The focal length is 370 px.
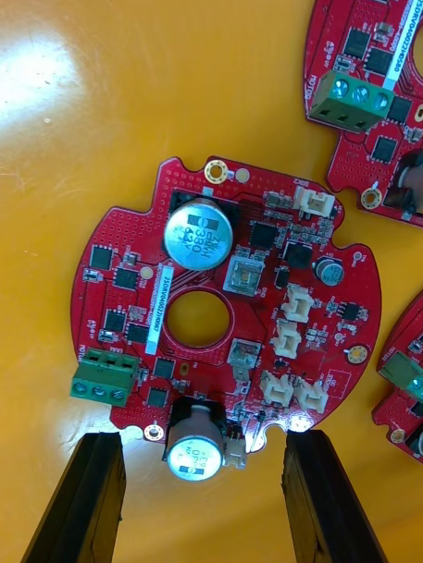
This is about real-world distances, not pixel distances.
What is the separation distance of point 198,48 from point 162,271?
59 millimetres

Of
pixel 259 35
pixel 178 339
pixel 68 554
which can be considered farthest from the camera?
pixel 178 339

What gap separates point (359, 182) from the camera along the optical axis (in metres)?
0.103

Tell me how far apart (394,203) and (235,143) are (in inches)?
1.88

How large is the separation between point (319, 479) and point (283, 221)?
0.212 feet

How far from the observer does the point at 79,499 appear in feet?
0.270

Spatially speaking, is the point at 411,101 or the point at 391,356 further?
the point at 391,356

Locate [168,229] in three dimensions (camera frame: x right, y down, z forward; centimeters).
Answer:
(-1.0, -1.2, 8.3)

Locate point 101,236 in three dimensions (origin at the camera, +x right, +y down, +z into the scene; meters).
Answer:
(-0.030, -0.013, 0.100)

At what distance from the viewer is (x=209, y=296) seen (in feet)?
0.369

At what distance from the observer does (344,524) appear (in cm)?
7.6

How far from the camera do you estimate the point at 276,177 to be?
96 mm

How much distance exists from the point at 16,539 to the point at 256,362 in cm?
11.2

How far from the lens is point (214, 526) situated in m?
0.149

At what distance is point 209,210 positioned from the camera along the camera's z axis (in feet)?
0.267

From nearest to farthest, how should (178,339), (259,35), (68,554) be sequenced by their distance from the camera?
(68,554) < (259,35) < (178,339)

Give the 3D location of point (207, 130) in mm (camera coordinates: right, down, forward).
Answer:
(-1, -41, 98)

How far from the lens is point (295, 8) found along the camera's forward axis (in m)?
0.091

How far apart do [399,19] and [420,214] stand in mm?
52

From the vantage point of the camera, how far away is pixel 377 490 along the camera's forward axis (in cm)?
15.7

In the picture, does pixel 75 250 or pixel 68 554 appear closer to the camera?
pixel 68 554

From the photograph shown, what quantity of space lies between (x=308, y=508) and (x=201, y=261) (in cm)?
6.2

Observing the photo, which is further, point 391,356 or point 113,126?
point 391,356
